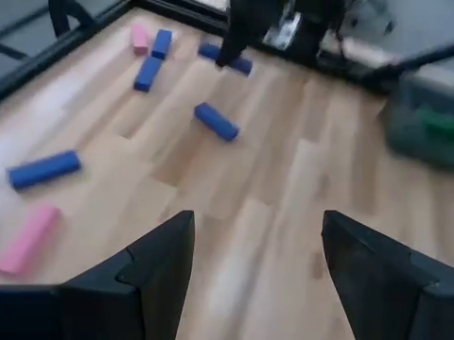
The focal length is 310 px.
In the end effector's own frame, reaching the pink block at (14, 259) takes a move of 9 inches left, 5 inches down and 6 inches forward.
